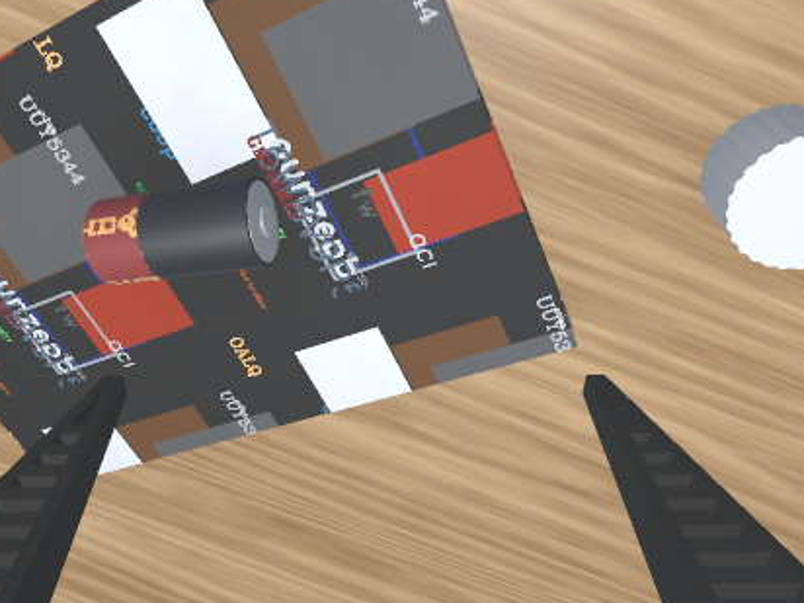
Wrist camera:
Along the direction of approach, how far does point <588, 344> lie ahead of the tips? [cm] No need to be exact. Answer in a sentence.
The forward offset of point <588, 344> from the gripper's fingertips along the tool axis is 6 cm.
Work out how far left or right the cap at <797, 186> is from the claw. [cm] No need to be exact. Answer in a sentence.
Laterally, the cap at <797, 186> lies away from the gripper tips by 11 cm right.
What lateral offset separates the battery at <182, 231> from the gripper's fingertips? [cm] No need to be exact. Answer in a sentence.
Seen from the wrist camera, the battery at <182, 231> is offset from the fingertips by 5 cm left.
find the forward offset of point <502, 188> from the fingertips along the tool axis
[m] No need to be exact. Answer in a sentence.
The approach depth from the fingertips to point <502, 188> is about 0.06 m.
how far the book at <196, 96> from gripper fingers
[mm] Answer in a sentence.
The distance from the fingertips to the book at <196, 96> is 95 mm.
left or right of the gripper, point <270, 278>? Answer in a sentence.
To grasp point <270, 278>, the jaws have to slide left.
